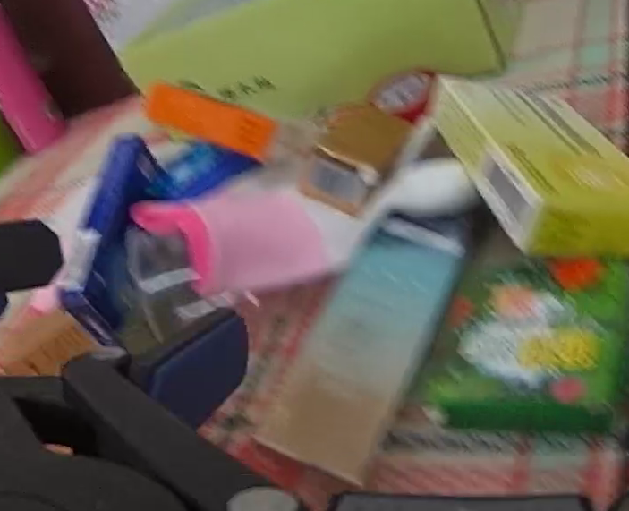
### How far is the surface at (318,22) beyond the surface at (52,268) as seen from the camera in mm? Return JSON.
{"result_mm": 211}

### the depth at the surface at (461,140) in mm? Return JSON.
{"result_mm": 267}

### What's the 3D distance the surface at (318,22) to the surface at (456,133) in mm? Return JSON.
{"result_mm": 159}

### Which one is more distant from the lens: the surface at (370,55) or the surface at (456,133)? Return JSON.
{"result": "surface at (370,55)"}

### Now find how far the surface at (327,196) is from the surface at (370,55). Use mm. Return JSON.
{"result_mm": 148}

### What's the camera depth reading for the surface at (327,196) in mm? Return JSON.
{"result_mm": 284}

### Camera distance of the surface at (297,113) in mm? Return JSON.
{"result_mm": 454}

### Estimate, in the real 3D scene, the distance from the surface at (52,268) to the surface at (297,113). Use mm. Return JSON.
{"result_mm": 300}

